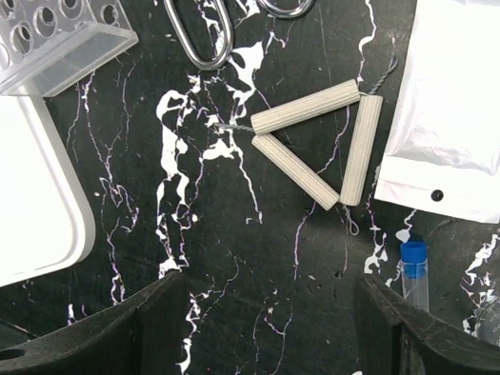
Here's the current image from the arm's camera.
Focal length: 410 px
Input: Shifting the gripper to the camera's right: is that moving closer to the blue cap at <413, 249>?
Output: yes
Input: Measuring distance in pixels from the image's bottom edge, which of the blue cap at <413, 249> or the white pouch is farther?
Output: the white pouch
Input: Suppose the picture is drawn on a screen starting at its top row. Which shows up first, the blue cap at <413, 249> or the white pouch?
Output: the white pouch
